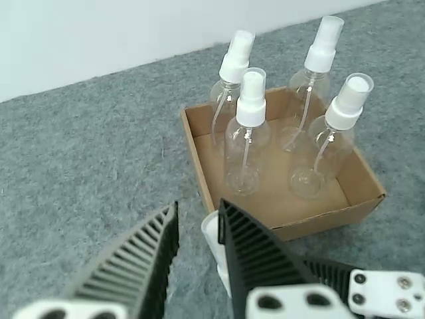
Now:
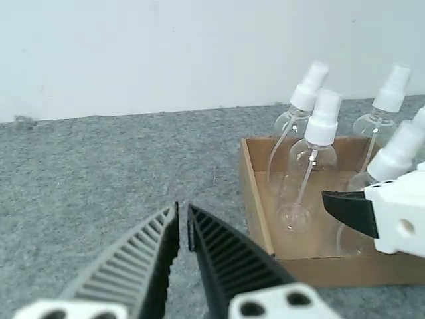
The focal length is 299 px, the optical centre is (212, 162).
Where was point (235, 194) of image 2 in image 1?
[185, 164]
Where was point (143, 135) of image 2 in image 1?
[78, 112]
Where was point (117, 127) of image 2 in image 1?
[48, 108]
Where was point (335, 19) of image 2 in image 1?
out of view
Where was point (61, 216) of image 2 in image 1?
[15, 227]
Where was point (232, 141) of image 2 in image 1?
[175, 101]
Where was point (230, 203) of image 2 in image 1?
[182, 175]
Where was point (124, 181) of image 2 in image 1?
[71, 172]
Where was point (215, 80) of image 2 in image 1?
[143, 30]
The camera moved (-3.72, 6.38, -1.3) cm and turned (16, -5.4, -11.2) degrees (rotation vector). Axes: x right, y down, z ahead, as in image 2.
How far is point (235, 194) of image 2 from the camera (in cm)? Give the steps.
Match in image 1: (185, 164)
Lens distortion: small
With the camera's turn undone = (185, 164) rotated by (-16, 5.4, 11.2) degrees = (204, 246)
Parallax in y = 246 - 194 = 52 px
Pixels from centre = 246 - 162 = 84 px
Depth = (focal length * move down - pixels from centre * move ahead) / parallax = (299 * 6.38 - 84 * (-1.3)) / 52 = (1907.62 - (-109.2)) / 52 = 2016.82 / 52 = 38.8 cm
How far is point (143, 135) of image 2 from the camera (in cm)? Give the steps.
Match in image 1: (78, 112)
Lens distortion: small
With the camera's turn undone = (78, 112) rotated by (-16, 5.4, 11.2) degrees = (116, 175)
Parallax in y = 175 - 135 = 40 px
Pixels from centre = 175 - 162 = 13 px
Depth = (focal length * move down - pixels from centre * move ahead) / parallax = (299 * 6.38 - 13 * (-1.3)) / 40 = (1907.62 - (-16.9)) / 40 = 1924.52 / 40 = 48.1 cm
